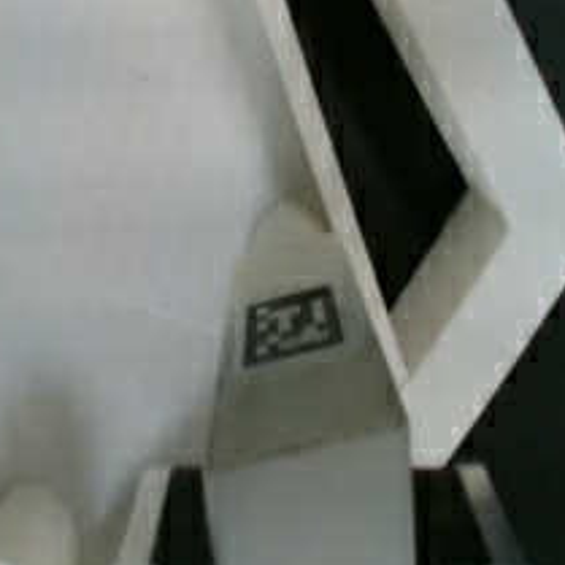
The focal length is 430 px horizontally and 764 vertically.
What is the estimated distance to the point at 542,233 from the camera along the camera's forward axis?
0.120 metres

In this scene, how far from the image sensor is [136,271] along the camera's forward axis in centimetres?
14.8

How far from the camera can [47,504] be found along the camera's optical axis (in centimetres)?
15.6

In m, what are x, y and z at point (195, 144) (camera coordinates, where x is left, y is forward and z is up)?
(0.029, 0.142, 0.026)

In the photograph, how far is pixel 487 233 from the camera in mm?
126

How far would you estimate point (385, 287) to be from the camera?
148 mm

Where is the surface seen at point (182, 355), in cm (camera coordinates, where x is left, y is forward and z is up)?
(3.6, 15.4, -1.5)

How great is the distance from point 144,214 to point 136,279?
13 millimetres

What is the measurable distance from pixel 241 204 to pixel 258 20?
0.034m

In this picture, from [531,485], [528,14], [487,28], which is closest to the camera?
[487,28]

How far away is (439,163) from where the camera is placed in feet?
0.461

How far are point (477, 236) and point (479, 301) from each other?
0.040ft

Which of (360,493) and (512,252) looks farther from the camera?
(512,252)

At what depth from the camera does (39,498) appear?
0.515 feet

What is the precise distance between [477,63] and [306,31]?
0.165 feet

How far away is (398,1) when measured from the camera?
0.111 meters

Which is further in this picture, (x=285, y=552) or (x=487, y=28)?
(x=487, y=28)

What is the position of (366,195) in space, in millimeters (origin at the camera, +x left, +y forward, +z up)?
(-28, 144, 16)

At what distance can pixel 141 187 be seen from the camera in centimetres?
14.4

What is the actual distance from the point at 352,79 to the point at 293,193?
2.8 cm

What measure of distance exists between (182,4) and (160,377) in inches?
2.85

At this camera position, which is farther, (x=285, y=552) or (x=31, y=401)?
(x=31, y=401)

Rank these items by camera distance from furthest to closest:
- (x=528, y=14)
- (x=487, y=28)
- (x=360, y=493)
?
(x=528, y=14)
(x=487, y=28)
(x=360, y=493)
